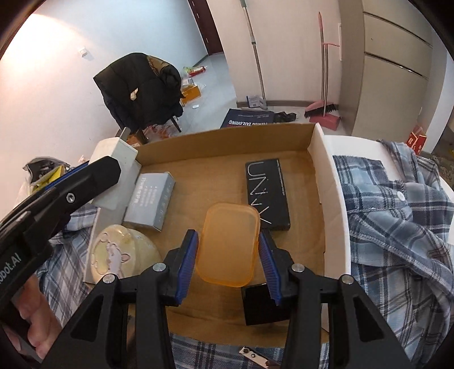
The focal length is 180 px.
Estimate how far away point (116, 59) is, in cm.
128.1
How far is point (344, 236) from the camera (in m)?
0.09
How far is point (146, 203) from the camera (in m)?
0.17
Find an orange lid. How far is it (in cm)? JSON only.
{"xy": [228, 245], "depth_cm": 11.2}
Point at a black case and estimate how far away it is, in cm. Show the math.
Position in the image: (267, 196)
Opposite edges: (247, 199), (285, 193)
Apparent size = √((285 − 247)² + (199 − 193)²) = 38 px
Physical size ≈ 3.3 cm
Distance = focal length × physical size ÷ apparent size = 180 × 3.3 ÷ 38 = 15.6 cm
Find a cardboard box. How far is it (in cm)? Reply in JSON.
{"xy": [227, 136], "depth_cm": 17.8}
